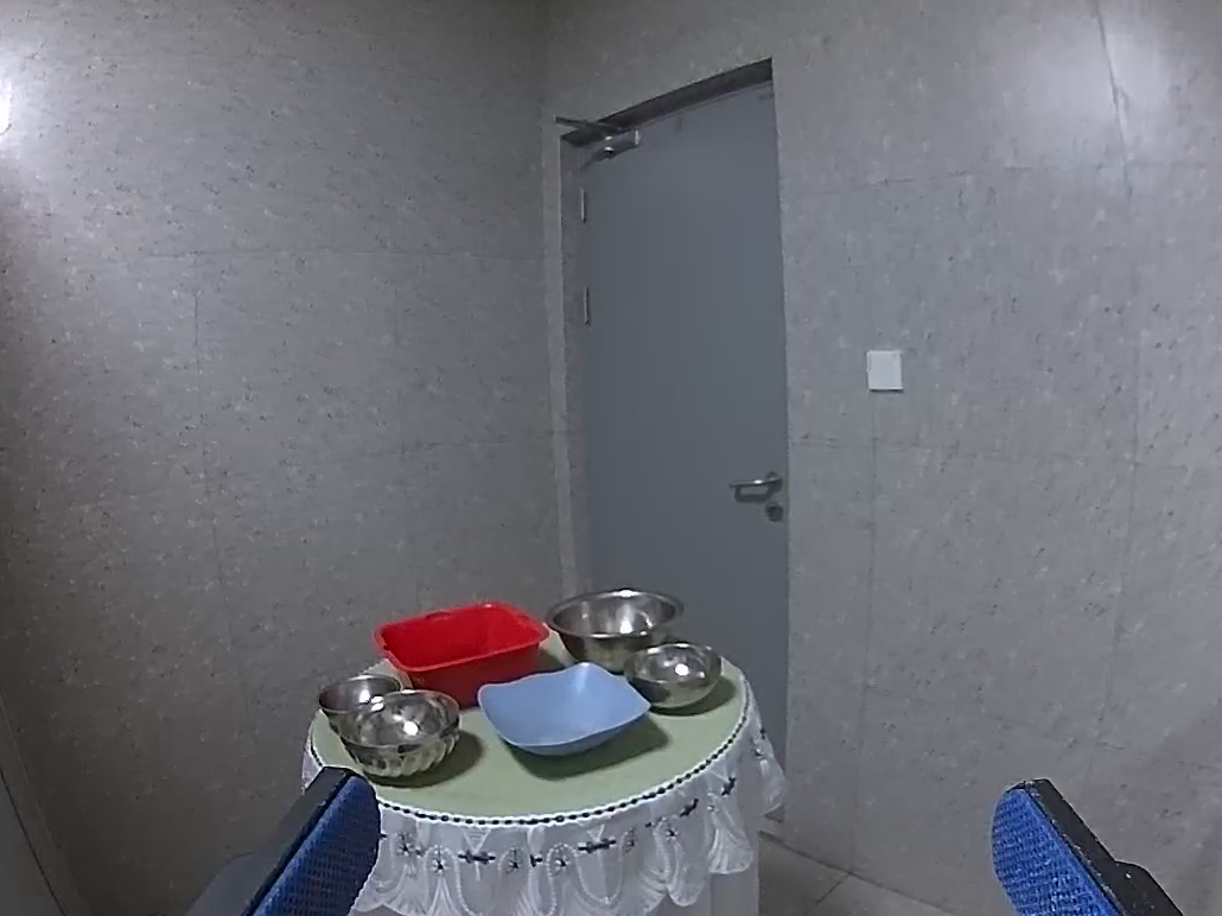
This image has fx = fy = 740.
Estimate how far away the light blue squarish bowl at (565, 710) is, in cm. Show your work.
True span ≈ 19.3 cm
Edges: (493, 729), (640, 693)
Span in pixels = √((640 − 493)² + (729 − 693)²) = 151 px
Distance from the camera = focal length × true span / span in pixels = 740 × 19.3 / 151 = 94.6 cm
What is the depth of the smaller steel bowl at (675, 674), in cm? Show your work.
True span ≈ 13.0 cm
Edges: (627, 676), (723, 676)
Span in pixels = 723 − 627 = 96 px
Distance from the camera = focal length × true span / span in pixels = 740 × 13.0 / 96 = 100.2 cm
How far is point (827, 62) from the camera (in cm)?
151.0
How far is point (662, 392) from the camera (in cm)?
216.8
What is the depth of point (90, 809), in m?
1.423
